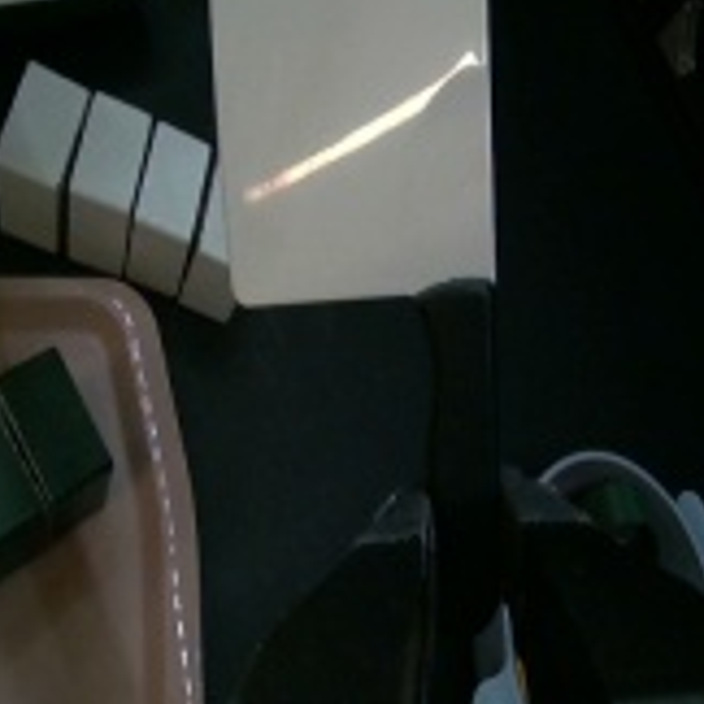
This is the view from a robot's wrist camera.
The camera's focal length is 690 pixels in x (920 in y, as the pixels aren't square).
Question: depth of the spot at column 380, row 345
Answer in centimetres. Round it.
Answer: 32

Question: I need to know: is the spot at column 176, row 210 over 10 centimetres from the camera? Answer yes or no.
Answer: yes

Question: Is the spot at column 514, row 149 further away from the camera than the spot at column 19, row 675? Answer yes or no.
Answer: yes

Question: Distance between the spot at column 176, row 210 and the spot at column 614, row 397 please
Answer in centimetres. Round it.
Answer: 25

